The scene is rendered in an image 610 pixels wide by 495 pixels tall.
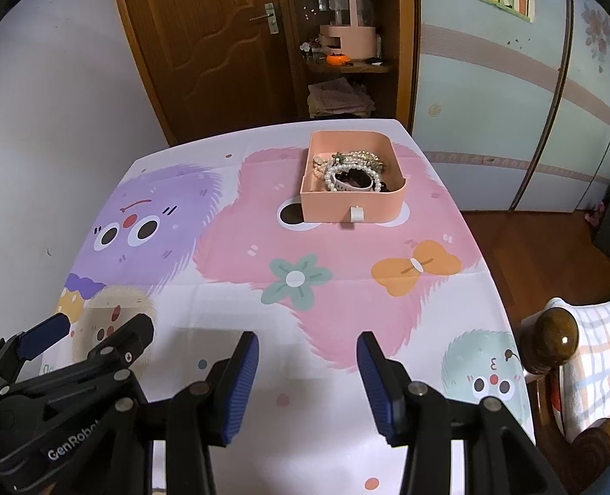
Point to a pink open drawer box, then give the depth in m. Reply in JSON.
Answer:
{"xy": [346, 210], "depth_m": 0.318}

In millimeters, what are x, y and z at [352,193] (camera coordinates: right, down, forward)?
(54, -63, 297)

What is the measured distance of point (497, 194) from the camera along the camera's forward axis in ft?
3.627

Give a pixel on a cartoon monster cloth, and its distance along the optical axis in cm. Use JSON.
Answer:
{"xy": [229, 299], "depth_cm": 27.9}

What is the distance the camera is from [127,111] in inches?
40.52

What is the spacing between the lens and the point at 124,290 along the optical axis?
11.91 inches

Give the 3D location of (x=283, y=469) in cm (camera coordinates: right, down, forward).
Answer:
(-1.9, 18.6, 16.4)

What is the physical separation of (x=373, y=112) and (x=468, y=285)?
107.8 cm

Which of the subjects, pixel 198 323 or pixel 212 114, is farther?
pixel 212 114

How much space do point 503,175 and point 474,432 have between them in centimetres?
140.3

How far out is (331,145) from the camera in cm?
42.9

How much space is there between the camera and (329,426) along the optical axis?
18.6cm

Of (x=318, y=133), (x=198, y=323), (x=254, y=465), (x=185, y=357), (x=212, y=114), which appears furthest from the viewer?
(x=212, y=114)

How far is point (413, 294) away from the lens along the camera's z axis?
25.9 cm

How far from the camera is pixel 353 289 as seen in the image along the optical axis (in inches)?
10.67

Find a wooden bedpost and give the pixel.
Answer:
(555,339)

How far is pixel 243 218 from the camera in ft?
1.176

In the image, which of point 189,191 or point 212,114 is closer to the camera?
point 189,191

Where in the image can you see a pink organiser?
(349, 42)

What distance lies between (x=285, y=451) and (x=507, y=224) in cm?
156.0

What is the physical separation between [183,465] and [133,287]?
1.099ft
